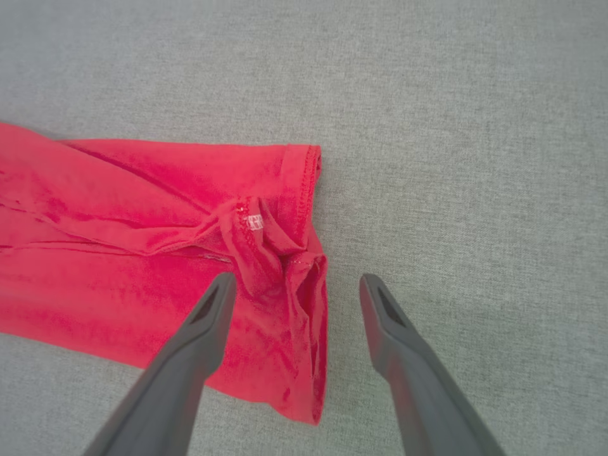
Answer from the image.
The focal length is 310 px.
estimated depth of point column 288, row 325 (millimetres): 148
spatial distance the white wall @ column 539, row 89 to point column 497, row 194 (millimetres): No white wall visible
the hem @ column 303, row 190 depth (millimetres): 156
